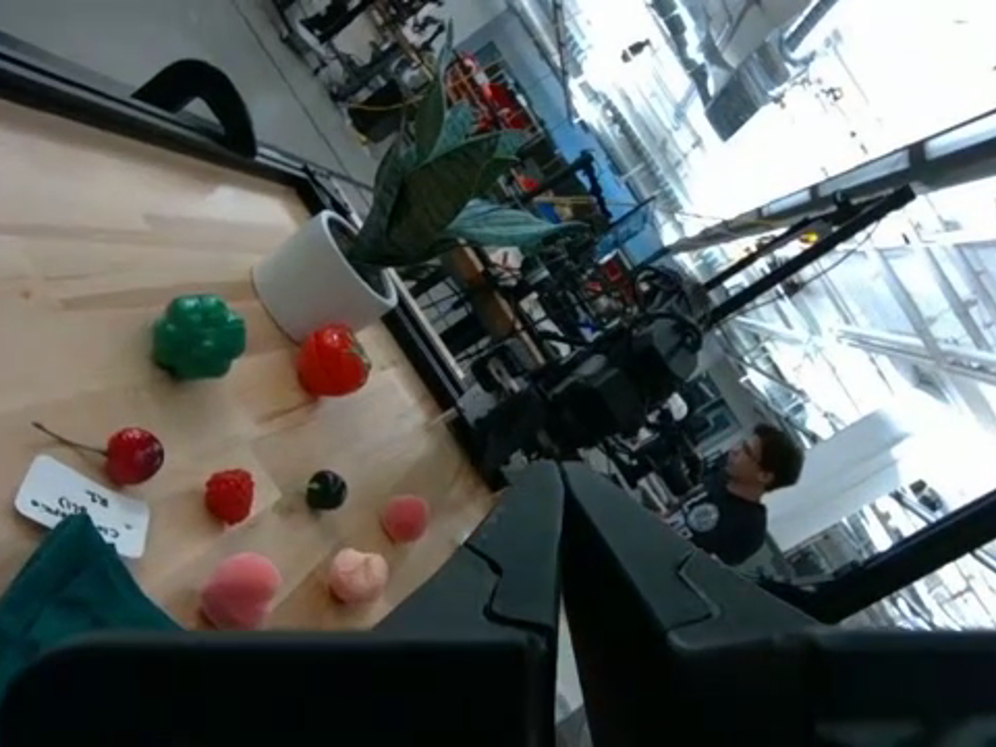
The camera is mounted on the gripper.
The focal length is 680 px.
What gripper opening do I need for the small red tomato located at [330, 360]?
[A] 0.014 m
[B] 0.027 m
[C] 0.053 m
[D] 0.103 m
C
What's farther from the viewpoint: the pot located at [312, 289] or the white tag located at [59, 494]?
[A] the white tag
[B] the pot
B
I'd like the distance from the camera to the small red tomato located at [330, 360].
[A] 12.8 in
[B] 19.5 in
B
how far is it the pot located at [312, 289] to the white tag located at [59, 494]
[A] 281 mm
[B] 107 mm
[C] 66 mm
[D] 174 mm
A
